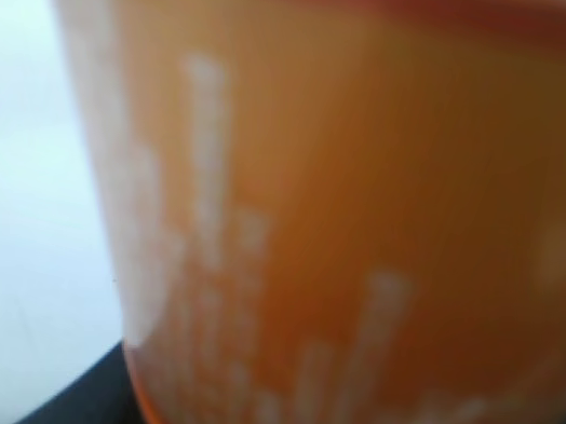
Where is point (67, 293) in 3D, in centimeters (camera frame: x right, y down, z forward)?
(-7.7, 2.9, 19.5)

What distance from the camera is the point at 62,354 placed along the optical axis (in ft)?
0.591

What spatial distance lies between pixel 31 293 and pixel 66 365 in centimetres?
3.1

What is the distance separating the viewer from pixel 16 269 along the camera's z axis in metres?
0.198

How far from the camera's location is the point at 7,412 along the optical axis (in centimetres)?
16.6

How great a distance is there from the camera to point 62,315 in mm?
189

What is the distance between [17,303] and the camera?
7.46 inches

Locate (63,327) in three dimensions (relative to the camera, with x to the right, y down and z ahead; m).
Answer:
(-0.075, 0.039, 0.187)

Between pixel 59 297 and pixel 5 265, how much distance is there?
0.024 metres

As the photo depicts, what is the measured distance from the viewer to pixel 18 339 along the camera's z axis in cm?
18.1

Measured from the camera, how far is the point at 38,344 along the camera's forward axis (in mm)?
181

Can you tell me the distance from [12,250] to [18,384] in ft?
0.174

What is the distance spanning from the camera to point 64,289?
19.6cm

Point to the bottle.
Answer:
[378,207]
